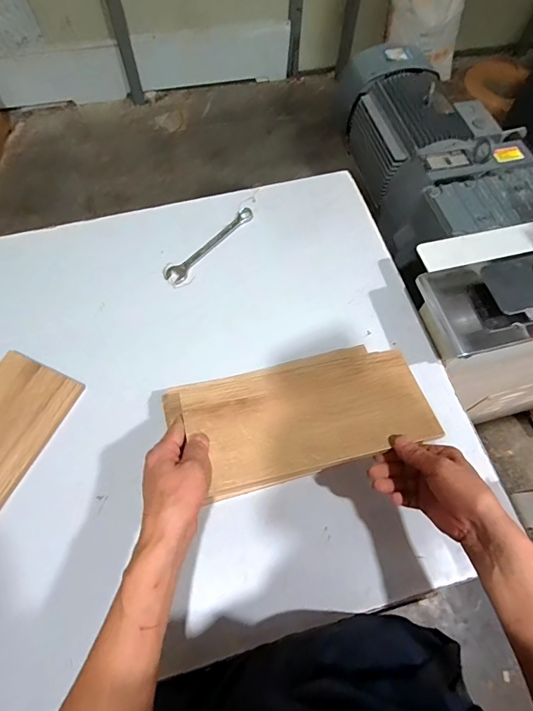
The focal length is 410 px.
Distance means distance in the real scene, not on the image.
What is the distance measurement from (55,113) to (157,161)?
2.312 feet

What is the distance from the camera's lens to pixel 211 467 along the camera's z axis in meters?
0.458

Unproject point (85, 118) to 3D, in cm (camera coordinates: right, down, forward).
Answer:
(-102.5, -134.1, 231.3)

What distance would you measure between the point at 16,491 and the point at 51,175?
2.045 metres

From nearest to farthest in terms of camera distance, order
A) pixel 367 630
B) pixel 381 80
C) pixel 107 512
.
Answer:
1. pixel 367 630
2. pixel 107 512
3. pixel 381 80

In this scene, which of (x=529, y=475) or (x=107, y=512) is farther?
(x=529, y=475)

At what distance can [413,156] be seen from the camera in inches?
32.16

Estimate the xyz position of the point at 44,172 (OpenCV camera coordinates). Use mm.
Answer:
(-1142, -941, 2106)

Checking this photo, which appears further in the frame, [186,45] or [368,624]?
[186,45]

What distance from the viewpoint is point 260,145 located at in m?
2.231

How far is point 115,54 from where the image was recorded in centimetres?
220.5

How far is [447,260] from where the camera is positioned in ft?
2.016

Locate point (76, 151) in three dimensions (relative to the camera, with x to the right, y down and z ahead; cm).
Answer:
(-101.1, -108.5, 217.5)

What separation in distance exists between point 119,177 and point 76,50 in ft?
2.334

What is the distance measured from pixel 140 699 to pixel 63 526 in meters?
0.268

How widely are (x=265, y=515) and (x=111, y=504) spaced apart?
21.7cm

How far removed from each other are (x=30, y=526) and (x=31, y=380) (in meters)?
0.201

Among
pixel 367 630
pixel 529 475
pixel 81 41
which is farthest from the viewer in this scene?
pixel 81 41

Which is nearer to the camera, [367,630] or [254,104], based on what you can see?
[367,630]

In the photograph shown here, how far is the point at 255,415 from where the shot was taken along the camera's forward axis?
0.498 m

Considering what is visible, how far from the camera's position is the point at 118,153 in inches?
86.14

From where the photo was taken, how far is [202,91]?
2.364 m

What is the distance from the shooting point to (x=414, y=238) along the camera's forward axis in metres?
0.784
